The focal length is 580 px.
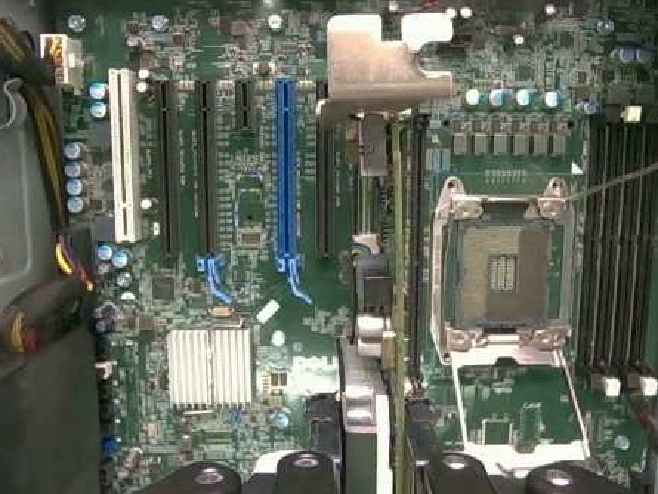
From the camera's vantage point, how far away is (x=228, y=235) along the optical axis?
30.8 cm

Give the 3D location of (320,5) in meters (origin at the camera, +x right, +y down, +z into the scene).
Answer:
(-0.004, -0.123, 0.294)

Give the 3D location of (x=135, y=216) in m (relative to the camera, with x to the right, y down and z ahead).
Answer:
(-0.098, -0.015, 0.295)

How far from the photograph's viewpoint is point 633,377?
30.6cm

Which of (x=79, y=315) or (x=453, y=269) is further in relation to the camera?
(x=453, y=269)

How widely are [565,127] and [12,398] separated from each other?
0.933ft

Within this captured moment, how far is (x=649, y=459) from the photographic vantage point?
330 mm

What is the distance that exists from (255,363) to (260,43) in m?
0.168

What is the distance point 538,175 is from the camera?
12.09 inches

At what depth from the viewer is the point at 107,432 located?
319mm

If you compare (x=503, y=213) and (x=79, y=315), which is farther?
(x=503, y=213)

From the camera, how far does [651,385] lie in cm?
30.6

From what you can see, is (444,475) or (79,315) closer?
(444,475)

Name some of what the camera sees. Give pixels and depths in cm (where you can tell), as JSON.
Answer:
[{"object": "card", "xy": [373, 323]}, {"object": "processor socket", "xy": [500, 268], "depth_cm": 31.2}]

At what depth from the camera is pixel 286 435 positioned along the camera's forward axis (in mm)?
323

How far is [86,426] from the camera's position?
0.928ft

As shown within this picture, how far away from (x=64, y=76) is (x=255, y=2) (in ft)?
0.327

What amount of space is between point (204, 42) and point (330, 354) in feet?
0.578
